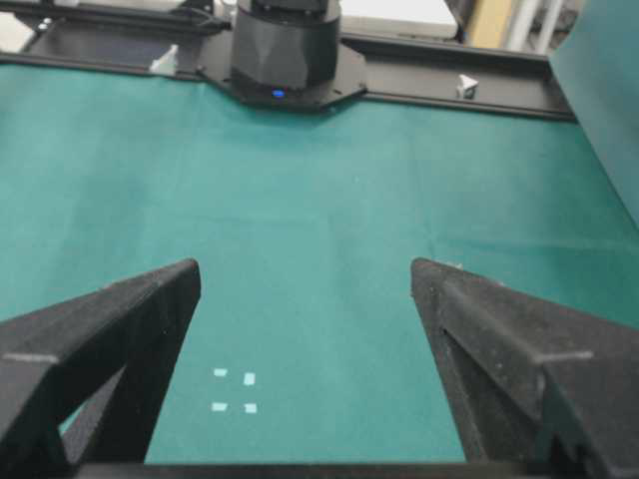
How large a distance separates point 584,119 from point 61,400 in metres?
0.743

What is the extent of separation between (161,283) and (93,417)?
28 millimetres

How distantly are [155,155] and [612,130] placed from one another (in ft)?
1.536

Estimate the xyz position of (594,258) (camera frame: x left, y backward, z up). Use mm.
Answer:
(-253, -586, -10)

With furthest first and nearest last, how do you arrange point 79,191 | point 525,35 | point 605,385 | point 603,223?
1. point 525,35
2. point 603,223
3. point 79,191
4. point 605,385

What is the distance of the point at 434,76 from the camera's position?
0.782 meters

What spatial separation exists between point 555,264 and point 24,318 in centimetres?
53.6

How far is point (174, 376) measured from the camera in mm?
430

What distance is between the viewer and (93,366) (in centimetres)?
9.9

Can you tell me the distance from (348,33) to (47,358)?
0.776m

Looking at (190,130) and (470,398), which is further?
(190,130)

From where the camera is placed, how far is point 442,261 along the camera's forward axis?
0.560 m

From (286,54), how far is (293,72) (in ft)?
0.068

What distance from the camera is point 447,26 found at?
3.132ft

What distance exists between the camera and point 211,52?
0.731 meters

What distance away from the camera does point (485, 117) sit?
2.421 feet

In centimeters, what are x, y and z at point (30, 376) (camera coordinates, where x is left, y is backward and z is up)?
(3.6, -8.3, -1.6)

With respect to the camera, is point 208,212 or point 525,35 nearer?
point 208,212

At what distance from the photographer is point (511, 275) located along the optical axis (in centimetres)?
55.6

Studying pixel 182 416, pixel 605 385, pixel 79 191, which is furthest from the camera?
pixel 79 191

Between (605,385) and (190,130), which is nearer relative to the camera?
(605,385)

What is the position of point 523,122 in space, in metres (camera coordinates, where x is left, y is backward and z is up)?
(-0.240, -0.743, 0.145)

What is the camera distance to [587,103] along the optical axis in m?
0.726
